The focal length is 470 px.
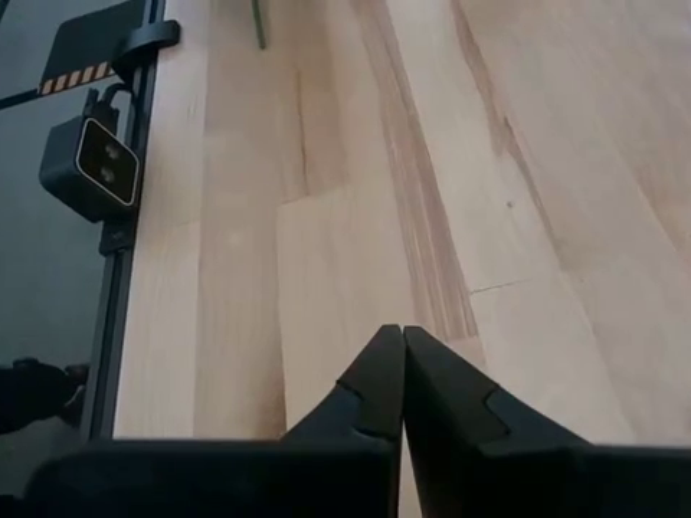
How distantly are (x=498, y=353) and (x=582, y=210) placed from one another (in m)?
0.083

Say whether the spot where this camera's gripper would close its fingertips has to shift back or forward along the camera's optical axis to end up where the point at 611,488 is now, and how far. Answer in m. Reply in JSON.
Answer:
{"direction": "back", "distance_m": 0.074}

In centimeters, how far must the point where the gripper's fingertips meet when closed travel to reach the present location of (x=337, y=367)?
11.7

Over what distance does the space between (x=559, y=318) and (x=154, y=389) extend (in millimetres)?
200

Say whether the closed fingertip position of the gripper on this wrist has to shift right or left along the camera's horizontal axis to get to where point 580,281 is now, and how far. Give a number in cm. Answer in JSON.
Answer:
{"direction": "right", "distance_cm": 9.3}

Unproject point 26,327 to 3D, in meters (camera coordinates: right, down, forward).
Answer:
(-0.909, 0.195, 1.345)

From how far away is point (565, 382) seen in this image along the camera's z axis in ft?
0.623

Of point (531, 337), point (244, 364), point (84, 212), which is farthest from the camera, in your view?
point (84, 212)

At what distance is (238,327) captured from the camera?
0.801ft

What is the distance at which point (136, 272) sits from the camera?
0.279 meters

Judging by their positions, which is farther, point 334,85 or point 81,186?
point 334,85

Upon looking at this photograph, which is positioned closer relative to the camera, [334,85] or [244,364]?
[244,364]

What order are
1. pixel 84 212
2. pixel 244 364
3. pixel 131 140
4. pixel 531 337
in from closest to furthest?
pixel 531 337
pixel 244 364
pixel 84 212
pixel 131 140

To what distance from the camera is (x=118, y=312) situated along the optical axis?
0.271 meters

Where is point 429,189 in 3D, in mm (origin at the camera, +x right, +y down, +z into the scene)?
(46, -38, 252)

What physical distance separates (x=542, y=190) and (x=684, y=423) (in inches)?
4.70

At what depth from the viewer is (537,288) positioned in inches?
8.30

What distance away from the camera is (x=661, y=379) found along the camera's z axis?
0.592ft

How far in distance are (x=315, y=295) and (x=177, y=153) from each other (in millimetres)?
155

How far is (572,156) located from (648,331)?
97mm

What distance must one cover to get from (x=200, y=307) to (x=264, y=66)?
0.608ft

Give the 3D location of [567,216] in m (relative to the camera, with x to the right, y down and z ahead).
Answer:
(0.109, -0.021, 0.223)

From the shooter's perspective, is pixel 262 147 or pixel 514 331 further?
pixel 262 147

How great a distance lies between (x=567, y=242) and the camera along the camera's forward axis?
0.217 m

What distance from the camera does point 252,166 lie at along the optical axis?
0.966 ft

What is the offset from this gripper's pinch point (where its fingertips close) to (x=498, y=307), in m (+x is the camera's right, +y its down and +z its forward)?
(0.056, 0.003, 0.103)

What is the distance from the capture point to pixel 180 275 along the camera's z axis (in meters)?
0.270
